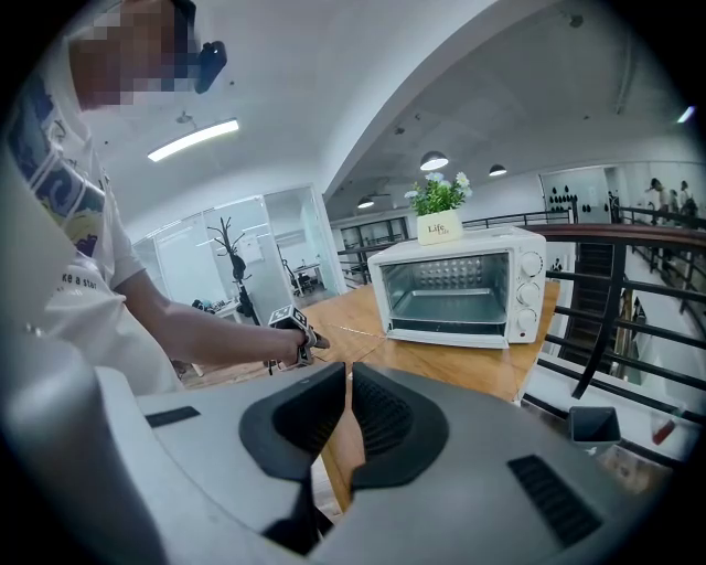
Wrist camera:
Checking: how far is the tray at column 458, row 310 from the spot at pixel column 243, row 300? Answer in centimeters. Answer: 195.5 cm.
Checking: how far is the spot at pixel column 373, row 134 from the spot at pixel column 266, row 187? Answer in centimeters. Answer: 214.8 cm.
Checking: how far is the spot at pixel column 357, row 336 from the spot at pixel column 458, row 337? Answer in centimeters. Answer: 33.6 cm.
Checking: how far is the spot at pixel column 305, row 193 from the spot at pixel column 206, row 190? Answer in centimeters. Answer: 186.6 cm.
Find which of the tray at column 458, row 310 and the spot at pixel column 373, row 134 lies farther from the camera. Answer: The spot at pixel column 373, row 134.
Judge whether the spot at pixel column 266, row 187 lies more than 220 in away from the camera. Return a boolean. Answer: False
